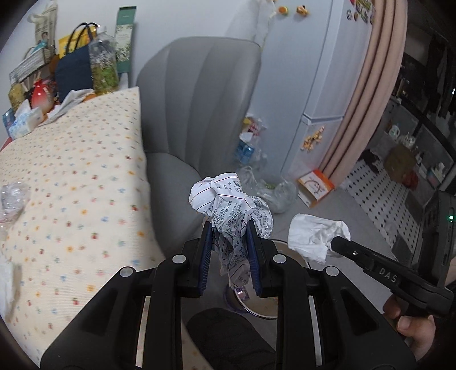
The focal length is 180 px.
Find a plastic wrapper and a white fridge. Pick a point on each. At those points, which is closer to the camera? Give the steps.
Plastic wrapper: pixel (279, 193), depth ≈ 90.0 cm
White fridge: pixel (312, 58), depth ≈ 58.3 cm
Compare the depths: 58.3 < 90.0
Answer: white fridge
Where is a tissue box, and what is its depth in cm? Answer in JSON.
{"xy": [314, 185], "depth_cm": 112.5}
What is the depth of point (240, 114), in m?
0.371
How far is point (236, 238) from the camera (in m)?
0.117
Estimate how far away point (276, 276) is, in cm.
6.9
